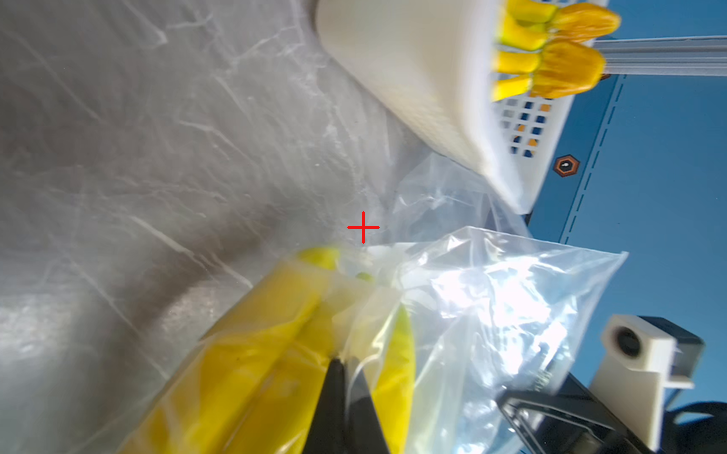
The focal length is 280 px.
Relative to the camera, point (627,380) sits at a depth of 248 mm.
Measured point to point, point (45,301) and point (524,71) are 307 mm apart.
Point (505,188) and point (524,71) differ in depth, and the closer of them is point (505,188).
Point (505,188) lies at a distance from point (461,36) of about 91 mm.
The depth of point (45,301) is 97 mm.
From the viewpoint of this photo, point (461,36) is 73 mm away.
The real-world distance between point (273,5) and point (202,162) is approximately 78 mm.
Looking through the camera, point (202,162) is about 126 mm away.
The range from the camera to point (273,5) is 129 mm.
